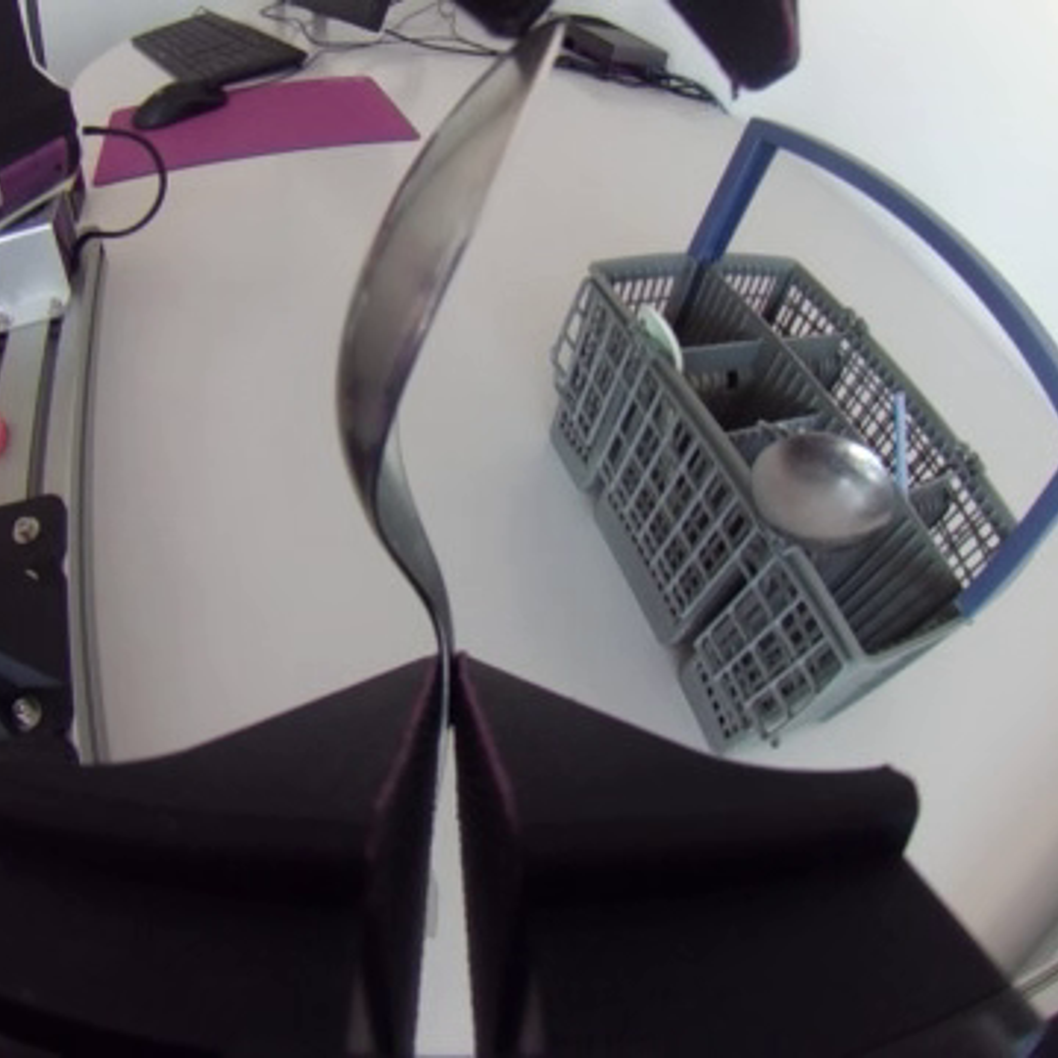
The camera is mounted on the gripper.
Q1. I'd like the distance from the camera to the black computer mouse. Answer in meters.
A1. 0.628 metres

